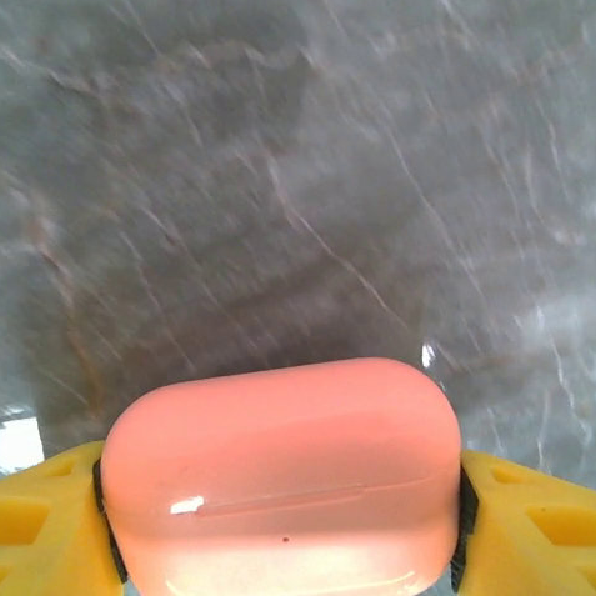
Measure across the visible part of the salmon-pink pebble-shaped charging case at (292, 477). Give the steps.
Actual size ≈ 5.5 cm
Edges: (101, 477), (459, 477)
Size in the image = 459 − 101 = 358 px
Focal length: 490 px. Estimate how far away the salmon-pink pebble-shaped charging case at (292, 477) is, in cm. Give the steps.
Depth = focal length × actual size / size in the image = 490 × 5.5 / 358 = 7.5 cm
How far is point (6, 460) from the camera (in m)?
0.091
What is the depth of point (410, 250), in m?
0.088
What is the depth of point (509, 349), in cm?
10.0
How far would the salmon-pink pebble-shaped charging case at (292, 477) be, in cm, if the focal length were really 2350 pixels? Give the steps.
Depth = focal length × actual size / size in the image = 2350 × 5.5 / 358 = 36.1 cm
